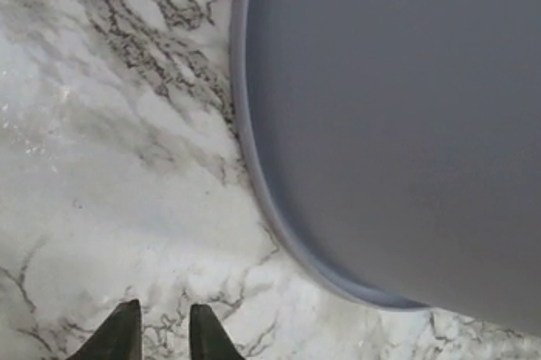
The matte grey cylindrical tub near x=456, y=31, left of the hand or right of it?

Right

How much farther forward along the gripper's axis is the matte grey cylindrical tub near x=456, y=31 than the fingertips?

About 8.0 cm

